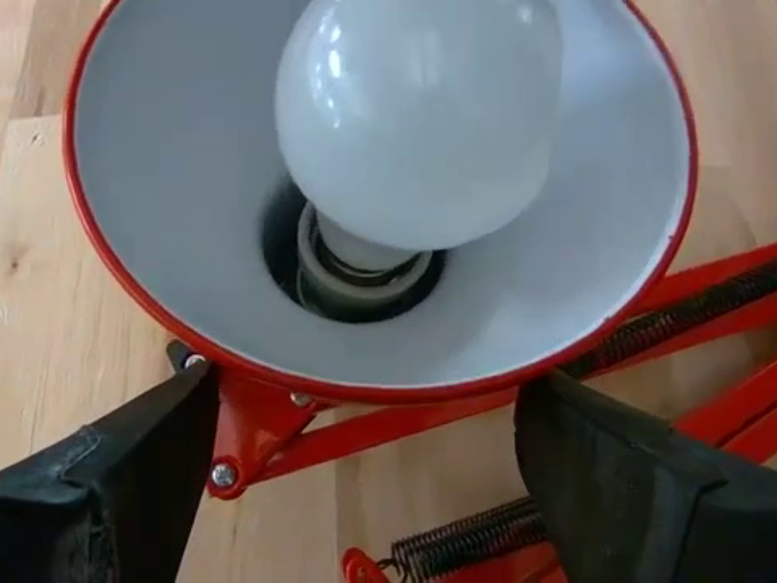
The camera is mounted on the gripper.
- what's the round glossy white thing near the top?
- It's a light bulb.
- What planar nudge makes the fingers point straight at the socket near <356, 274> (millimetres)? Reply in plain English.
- It needs 1 mm to the left and 14 mm up.
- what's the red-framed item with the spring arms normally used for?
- lighting up a work area
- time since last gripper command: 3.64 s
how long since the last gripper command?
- It's been 3.64 s since the last gripper command.
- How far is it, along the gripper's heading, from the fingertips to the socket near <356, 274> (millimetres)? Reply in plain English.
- The socket near <356, 274>: 34 mm.
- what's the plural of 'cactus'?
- The plural is 'cacti', though 'cactuses' is also accepted.
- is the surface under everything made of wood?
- Yes, it's a light wooden surface.
